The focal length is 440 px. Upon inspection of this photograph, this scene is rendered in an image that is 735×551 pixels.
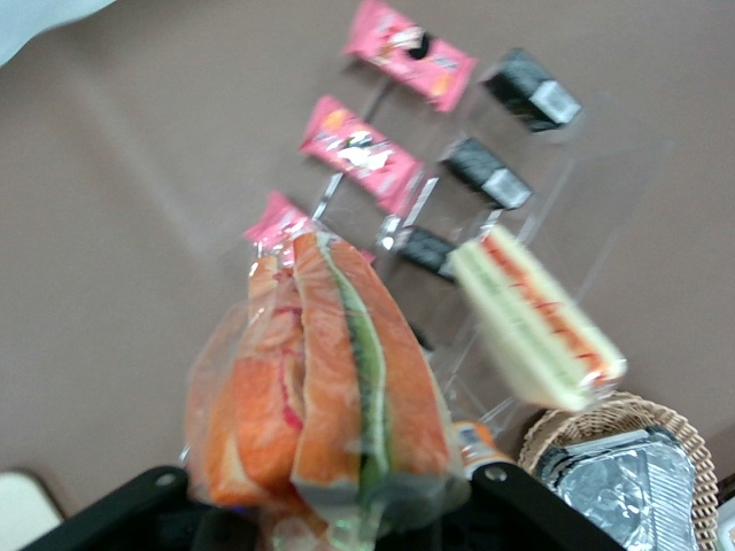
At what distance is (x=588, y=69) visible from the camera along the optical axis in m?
0.500

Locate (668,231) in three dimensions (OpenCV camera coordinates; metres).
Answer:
(0.358, -0.054, 0.529)

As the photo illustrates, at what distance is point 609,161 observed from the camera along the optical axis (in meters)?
0.514

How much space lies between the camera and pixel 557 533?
9.1 cm

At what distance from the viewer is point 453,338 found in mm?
524

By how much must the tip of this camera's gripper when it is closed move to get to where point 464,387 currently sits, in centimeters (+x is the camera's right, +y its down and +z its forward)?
(12.1, 8.1, 37.8)

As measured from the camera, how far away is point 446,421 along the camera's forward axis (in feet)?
0.367

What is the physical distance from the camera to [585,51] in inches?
19.60

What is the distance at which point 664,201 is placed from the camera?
20.64 inches

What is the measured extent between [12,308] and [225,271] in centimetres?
23.8

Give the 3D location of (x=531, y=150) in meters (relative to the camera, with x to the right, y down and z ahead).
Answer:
(0.182, -0.144, 0.506)

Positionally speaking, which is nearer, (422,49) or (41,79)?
(422,49)

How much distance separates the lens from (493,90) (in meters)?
0.387

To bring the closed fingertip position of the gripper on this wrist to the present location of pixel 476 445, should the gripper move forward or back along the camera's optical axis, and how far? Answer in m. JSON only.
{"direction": "back", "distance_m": 0.029}

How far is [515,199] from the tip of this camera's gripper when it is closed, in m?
0.274

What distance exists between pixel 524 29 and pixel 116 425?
649 millimetres

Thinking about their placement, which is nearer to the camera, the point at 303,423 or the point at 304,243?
the point at 303,423

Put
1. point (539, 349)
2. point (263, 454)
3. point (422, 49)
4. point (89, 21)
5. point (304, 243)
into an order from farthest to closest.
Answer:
point (89, 21) > point (422, 49) > point (539, 349) > point (304, 243) > point (263, 454)

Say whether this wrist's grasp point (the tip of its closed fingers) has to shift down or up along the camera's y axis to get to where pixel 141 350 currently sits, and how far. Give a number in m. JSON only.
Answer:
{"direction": "down", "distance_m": 0.032}

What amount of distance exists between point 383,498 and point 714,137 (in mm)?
623

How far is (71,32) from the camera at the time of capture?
45.8 centimetres

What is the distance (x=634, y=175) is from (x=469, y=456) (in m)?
0.516

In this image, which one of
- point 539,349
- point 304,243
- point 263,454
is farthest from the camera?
point 539,349

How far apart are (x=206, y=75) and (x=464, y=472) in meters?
0.494

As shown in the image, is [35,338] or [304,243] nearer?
[304,243]

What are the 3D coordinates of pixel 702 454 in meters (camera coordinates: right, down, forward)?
(0.372, 0.201, 0.495)

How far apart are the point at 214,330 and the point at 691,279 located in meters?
0.577
